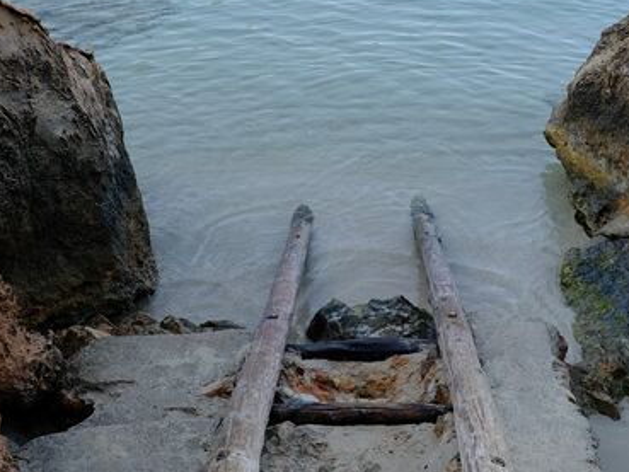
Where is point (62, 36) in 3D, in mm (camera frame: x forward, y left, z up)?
(12162, 3018, 2390)

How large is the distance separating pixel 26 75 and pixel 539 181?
181 inches

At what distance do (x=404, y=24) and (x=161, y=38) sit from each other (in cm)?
301

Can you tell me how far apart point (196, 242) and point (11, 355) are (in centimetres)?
318

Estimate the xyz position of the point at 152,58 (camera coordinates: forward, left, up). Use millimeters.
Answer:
(11517, 1840, 2019)

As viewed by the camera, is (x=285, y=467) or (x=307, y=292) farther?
(x=307, y=292)

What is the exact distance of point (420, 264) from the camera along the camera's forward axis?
736cm

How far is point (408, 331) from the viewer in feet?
19.3

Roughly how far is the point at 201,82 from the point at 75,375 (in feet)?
19.8

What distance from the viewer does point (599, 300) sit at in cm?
642

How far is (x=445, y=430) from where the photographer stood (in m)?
4.48

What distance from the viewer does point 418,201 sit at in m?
7.99

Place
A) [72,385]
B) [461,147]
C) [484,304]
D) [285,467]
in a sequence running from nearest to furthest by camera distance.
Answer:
[285,467] → [72,385] → [484,304] → [461,147]

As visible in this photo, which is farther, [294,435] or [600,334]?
[600,334]

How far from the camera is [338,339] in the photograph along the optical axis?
582cm

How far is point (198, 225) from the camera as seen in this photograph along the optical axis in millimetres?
8068

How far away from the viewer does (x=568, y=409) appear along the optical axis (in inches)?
190

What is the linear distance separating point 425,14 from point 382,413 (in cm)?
904

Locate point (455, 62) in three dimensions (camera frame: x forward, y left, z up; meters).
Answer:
(11.38, -1.62, 1.98)

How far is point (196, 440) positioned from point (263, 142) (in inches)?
209

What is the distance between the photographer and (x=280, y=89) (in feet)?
34.9

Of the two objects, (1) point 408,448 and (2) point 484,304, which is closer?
(1) point 408,448

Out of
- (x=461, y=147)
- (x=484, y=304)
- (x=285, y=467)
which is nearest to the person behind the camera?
(x=285, y=467)
